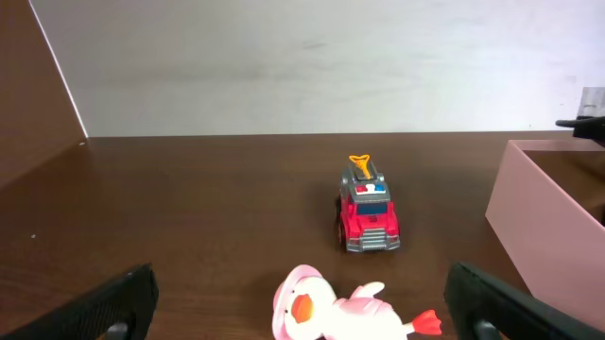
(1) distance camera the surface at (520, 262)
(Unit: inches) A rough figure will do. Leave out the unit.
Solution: 12
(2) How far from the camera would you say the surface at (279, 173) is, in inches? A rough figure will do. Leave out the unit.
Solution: 20
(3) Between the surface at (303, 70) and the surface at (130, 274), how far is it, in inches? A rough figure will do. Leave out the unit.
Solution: 21
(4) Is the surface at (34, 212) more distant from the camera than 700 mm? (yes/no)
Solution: no
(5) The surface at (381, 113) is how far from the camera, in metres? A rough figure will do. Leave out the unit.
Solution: 0.60
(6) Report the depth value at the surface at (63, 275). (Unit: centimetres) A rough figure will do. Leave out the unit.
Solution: 33
